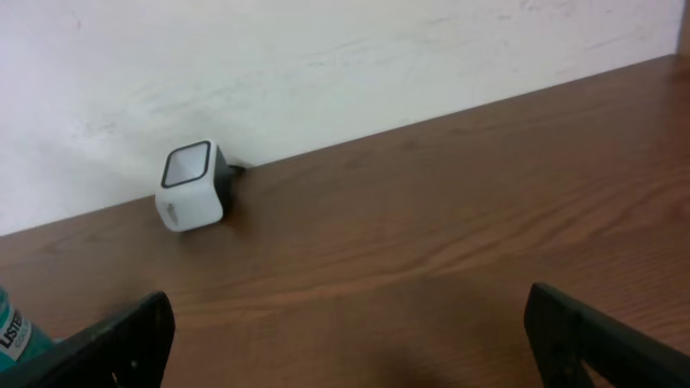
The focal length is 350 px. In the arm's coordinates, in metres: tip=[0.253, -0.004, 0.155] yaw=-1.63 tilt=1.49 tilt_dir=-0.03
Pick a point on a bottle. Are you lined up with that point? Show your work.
Bottle: at (25, 343)
Going straight down, the gripper lands: below the picture
Error right in the picture ~ -0.287 m
Error up in the picture ~ 0.113 m
Picture right, in the arm's axes = (cos(yaw), sin(yaw)) = (cos(-1.63), sin(-1.63)) = (-0.059, -0.998)
Picture up, in the arm's axes = (-sin(yaw), cos(yaw)) = (0.998, -0.059)
Move = error right * picture right + error up * picture up = -0.287 * (-0.059, -0.998) + 0.113 * (0.998, -0.059) = (0.130, 0.280) m
Target = tip + move = (0.253, -0.004) + (0.130, 0.280) = (0.383, 0.276) m
Length of the move = sqrt(0.130**2 + 0.280**2) = 0.309 m
Lined up (within 0.02 m)? 0.309 >= 0.02, so no
